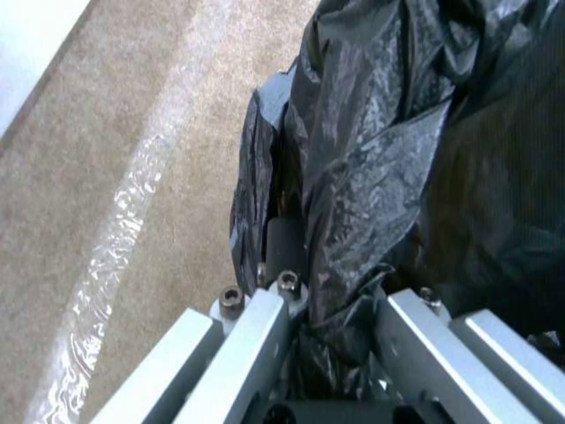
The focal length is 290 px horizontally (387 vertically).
pixel (223,189) distance to camera: 16.5 in
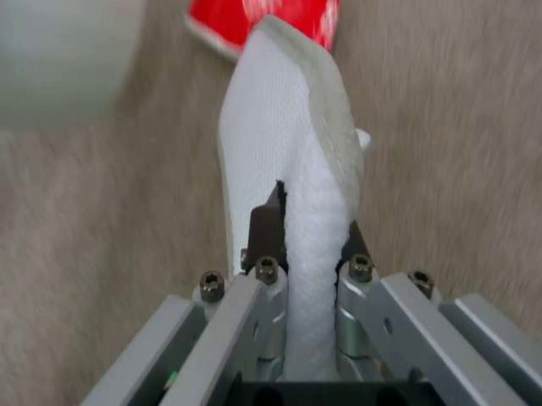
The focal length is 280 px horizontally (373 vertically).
pixel (516,120) distance to camera: 7.5 in
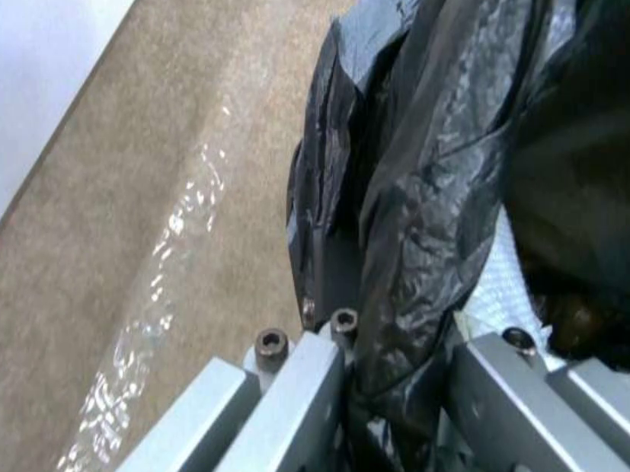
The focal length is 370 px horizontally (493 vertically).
pixel (94,281) distance to camera: 16.5 in
